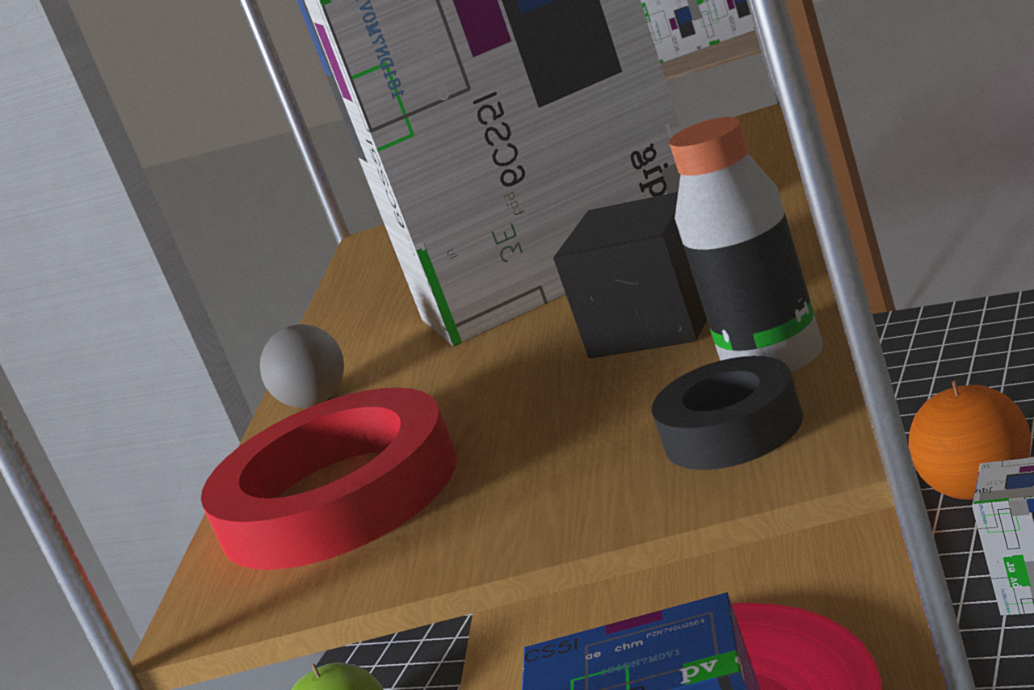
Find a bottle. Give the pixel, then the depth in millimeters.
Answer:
(741, 248), 650 millimeters

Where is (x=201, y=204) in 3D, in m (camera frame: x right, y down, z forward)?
(-1.092, -0.488, 5.518)

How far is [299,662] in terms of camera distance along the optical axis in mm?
2466

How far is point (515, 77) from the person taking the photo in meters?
0.805

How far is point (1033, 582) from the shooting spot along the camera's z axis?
0.939 metres

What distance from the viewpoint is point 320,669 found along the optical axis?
1.041m

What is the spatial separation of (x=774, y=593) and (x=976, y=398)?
0.187 metres

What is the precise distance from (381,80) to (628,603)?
0.455 metres

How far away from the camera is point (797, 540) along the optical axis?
1087mm

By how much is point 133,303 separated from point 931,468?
146.7cm

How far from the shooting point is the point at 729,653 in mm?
702

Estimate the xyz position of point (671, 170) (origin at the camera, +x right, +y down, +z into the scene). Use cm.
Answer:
(8.2, -9.3, 84.6)

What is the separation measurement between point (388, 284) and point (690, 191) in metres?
0.343

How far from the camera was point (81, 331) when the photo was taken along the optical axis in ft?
7.638

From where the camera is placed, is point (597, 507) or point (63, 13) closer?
point (597, 507)

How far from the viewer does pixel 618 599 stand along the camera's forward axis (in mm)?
1096

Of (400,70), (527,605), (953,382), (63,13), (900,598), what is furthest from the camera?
(63,13)

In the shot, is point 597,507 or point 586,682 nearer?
point 597,507
